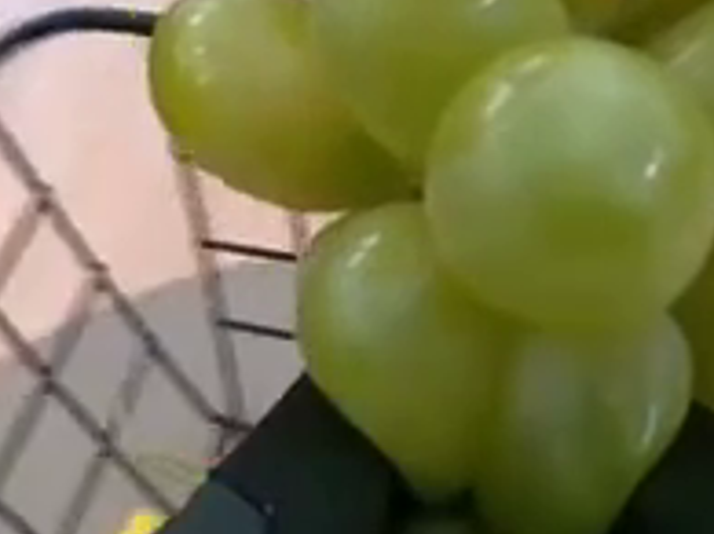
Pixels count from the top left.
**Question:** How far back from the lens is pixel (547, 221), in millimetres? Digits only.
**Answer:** 64

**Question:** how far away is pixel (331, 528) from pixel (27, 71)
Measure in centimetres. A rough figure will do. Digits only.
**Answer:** 37

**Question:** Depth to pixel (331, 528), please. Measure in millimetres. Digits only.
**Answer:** 69

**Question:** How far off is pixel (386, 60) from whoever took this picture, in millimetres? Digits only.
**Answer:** 74

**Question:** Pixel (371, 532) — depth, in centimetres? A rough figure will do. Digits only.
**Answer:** 7

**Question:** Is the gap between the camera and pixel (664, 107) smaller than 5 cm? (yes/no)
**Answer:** no

